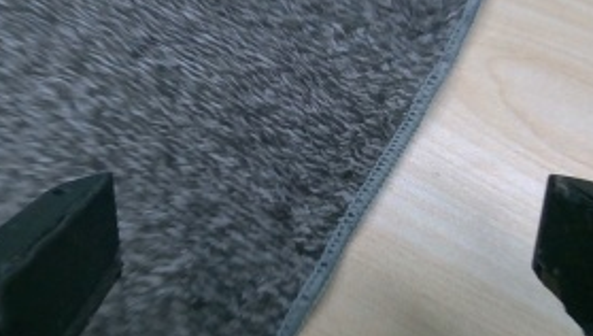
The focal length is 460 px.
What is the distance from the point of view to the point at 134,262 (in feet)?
0.37

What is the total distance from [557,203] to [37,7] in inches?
6.86

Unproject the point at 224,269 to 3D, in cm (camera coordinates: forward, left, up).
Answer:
(11.3, 1.8, -2.5)

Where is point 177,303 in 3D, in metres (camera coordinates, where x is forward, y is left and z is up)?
(0.108, 0.028, -0.032)

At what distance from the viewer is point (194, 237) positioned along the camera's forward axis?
0.12 metres

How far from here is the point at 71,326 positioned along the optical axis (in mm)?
72

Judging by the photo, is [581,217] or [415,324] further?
[415,324]

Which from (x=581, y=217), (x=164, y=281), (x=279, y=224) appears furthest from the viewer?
(x=279, y=224)

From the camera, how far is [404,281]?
128 mm

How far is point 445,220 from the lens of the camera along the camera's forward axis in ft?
0.44

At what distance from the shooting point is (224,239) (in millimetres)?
120

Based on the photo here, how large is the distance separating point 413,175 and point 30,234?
10.5cm

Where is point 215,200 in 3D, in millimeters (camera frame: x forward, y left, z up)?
(125, 22, -9)

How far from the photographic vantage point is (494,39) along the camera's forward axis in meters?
0.16

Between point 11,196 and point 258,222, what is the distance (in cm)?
6.8

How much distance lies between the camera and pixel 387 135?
0.15m

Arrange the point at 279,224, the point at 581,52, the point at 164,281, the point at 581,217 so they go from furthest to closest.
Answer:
1. the point at 581,52
2. the point at 279,224
3. the point at 164,281
4. the point at 581,217

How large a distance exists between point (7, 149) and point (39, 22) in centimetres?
5.5

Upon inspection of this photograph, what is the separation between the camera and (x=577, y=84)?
0.15 m

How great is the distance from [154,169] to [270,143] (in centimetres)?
3.6

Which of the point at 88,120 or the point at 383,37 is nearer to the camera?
the point at 88,120

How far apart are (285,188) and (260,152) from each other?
14 millimetres
